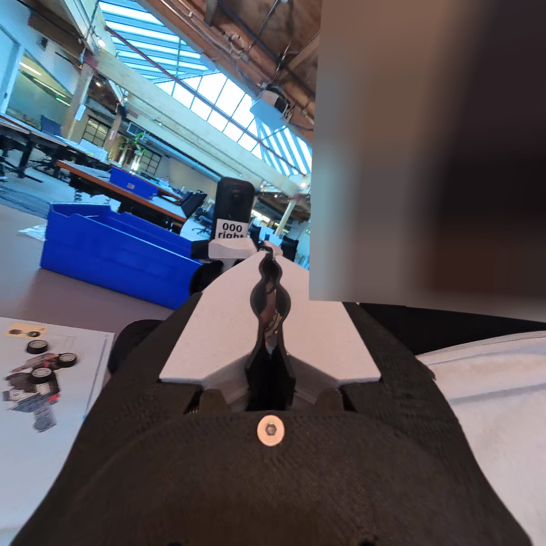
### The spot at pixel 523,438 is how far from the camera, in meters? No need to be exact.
approx. 0.12 m

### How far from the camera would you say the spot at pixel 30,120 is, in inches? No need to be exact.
approx. 186 in

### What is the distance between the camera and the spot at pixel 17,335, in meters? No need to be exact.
approx. 0.23 m

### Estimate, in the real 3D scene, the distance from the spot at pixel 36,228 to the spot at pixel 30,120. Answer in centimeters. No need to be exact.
approx. 690 cm

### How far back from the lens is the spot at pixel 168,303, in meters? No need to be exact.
approx. 0.42 m

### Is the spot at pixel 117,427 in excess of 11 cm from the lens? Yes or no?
no

